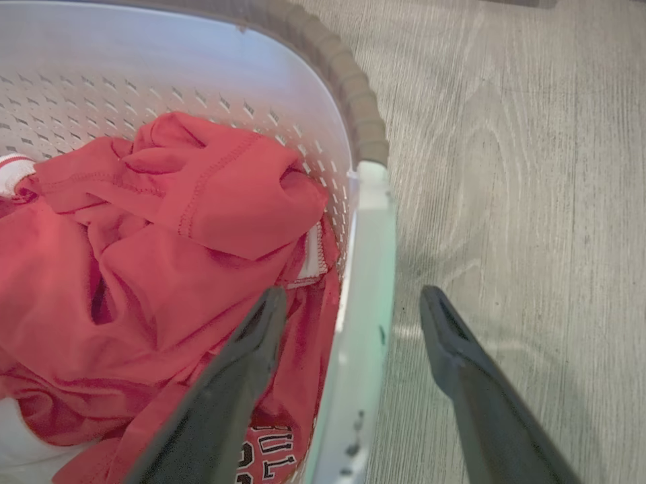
[request] am i right that the surface at column 140, row 71 is further from camera than the surface at column 113, row 268
(yes/no)
[reply] No
[request] am i right that the surface at column 147, row 306 is further from camera than the surface at column 614, row 205
(yes/no)
[reply] No
[request] am i right that the surface at column 111, row 402 is further from camera than the surface at column 573, row 65
(yes/no)
[reply] No
[request] Need depth of the surface at column 483, row 50 from the camera. Round it. Spell it out.
[reply] Twenty-seven centimetres
[request] How far are the surface at column 113, row 268 and the surface at column 140, row 71 from each other? Round it. Spell it out.
[reply] Ten centimetres
[request] distance the surface at column 573, row 65 and the surface at column 614, row 205
Round it. Spell it out.
[reply] Thirteen centimetres
